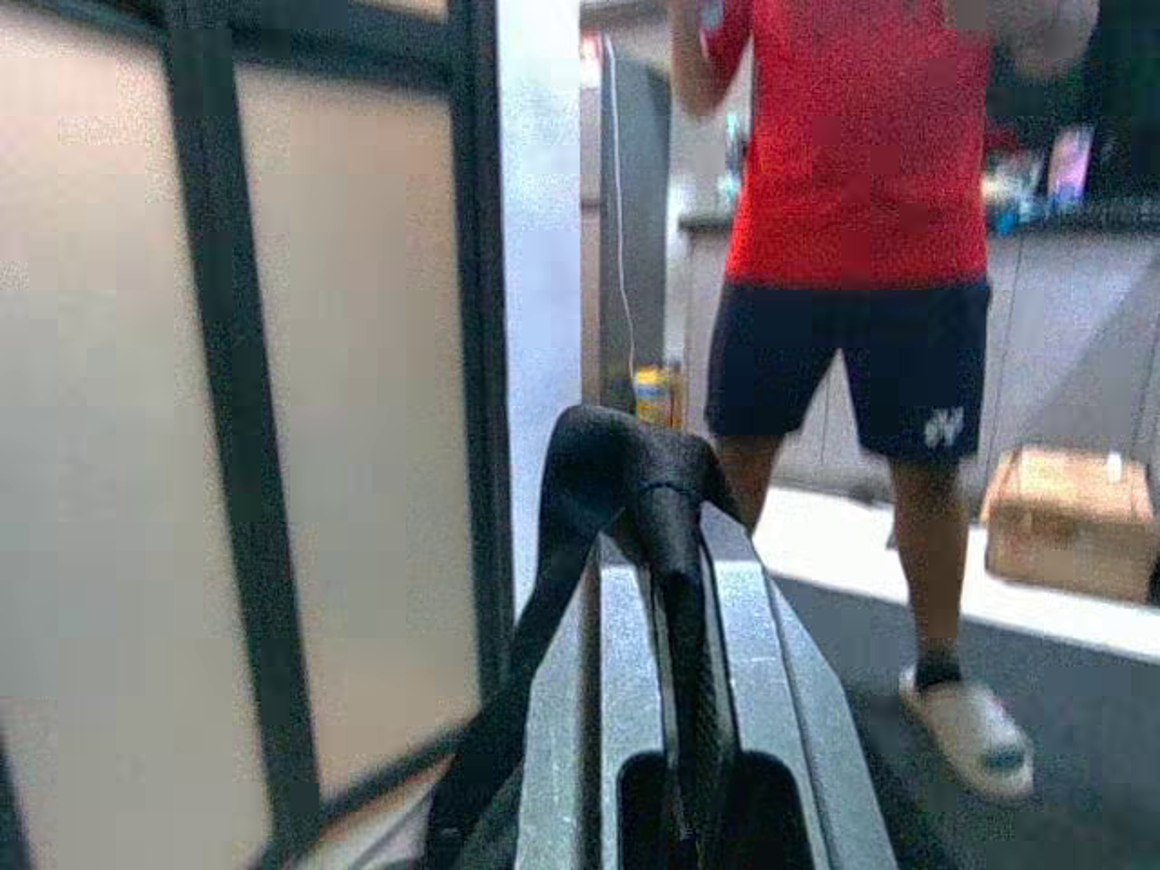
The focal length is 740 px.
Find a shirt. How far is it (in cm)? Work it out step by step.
Location: (863, 164)
Opposite edges: (751, 145), (983, 145)
Apparent span = 983 - 751 = 232 px
True span ≈ 30.3 cm
Distance = focal length · true span / apparent span = 740 · 30.3 / 232 = 96.6 cm
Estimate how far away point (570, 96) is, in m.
1.100
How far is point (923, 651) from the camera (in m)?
1.146
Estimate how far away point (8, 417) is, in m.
0.626
